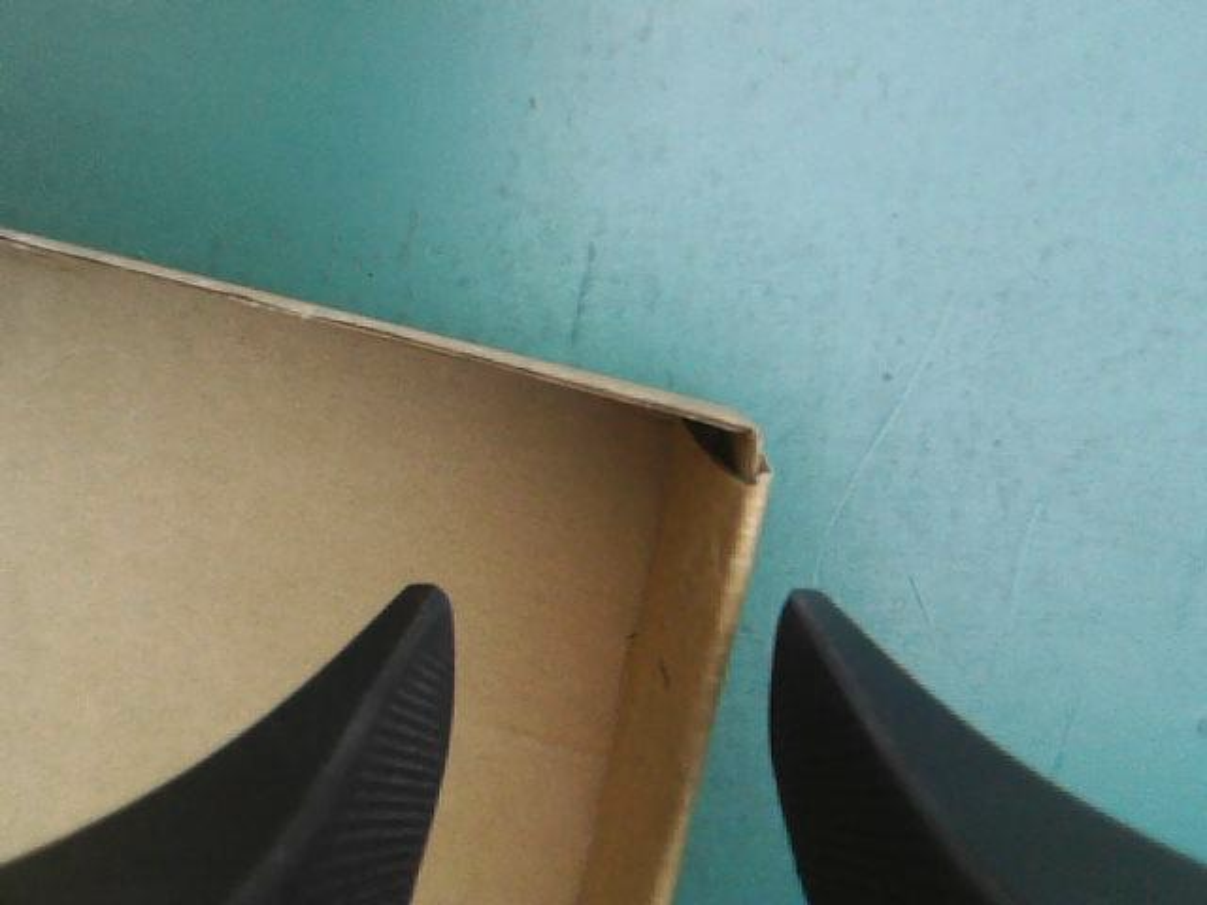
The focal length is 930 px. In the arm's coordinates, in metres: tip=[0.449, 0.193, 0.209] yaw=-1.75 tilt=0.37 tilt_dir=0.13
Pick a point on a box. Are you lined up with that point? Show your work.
Box: at (236, 462)
Spot straight below the gripper: (654, 542)
Error right in the picture ≈ -0.108 m
Error up in the picture ≈ 0.016 m
Picture right, in the arm's axes = (cos(yaw), sin(yaw)) = (cos(-1.75), sin(-1.75)) = (-0.178, -0.984)
Picture up, in the arm's axes = (-sin(yaw), cos(yaw)) = (0.984, -0.178)
Move = error right × picture right + error up × picture up = -0.108 × (-0.178, -0.984) + 0.016 × (0.984, -0.178) = (0.035, 0.103) m
Target = tip + move = (0.449, 0.193) + (0.035, 0.103) = (0.484, 0.296) m
Length of the move = √(0.035² + 0.103²) = 0.109 m
Lined up (within 0.02 m)? 0.109 ≥ 0.02, so no
